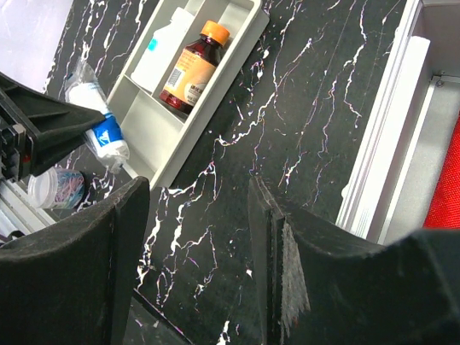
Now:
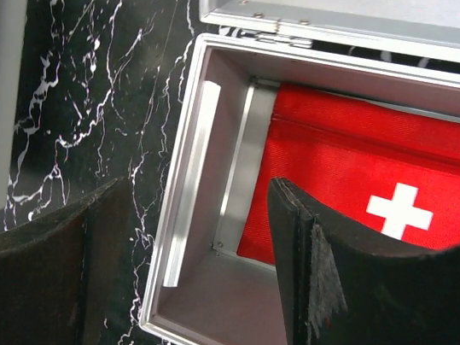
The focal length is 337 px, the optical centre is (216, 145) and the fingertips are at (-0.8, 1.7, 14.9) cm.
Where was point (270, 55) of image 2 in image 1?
out of view
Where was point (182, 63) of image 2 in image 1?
[351, 66]
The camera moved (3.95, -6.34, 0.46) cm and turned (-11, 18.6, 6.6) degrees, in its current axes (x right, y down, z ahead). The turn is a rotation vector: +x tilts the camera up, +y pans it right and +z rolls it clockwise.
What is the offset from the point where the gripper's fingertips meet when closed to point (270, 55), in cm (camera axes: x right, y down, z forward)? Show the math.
Match in image 1: out of view, so can't triangulate
Depth ≈ 15.2 cm
Right of the camera = (x - centre x) · depth / focal length = (270 - 216) · 15.2 / 337 = 2.4 cm
Down from the camera = (y - centre y) · depth / focal length = (55 - 145) · 15.2 / 337 = -4.1 cm
From the fingertips = (right, down, depth) - fingertips = (2.4, -4.1, 15.2) - (-0.8, 1.7, 14.9) = (3.2, -5.8, 0.3) cm
Would the fingertips close on that exact spot? no
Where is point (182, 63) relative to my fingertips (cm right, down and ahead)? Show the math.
Match in image 1: (351, 66)
Lens distortion: small
With the camera's turn undone = (351, 66) rotated by (11, -18.6, -6.6) degrees = (226, -8)
Parallax in y = -8 - 63 = -71 px
Pixels from centre = -8 - 145 = -153 px
Depth = (focal length · move down - pixels from centre · move ahead) / parallax = (337 · (-6.34) - (-153) · 0.46) / (-71) = (-2136.58 - (-70.38)) / (-71) = -2066.2 / (-71) = 29.1 cm
Right of the camera = (x - centre x) · depth / focal length = (182 - 216) · 29.1 / 337 = -2.9 cm
Down from the camera = (y - centre y) · depth / focal length = (63 - 145) · 29.1 / 337 = -7.1 cm
From the fingertips = (right, down, depth) - fingertips = (-2.9, -7.1, 29.1) - (-0.8, 1.7, 14.9) = (-2.1, -8.8, 14.2) cm
Would the fingertips close on that exact spot? no
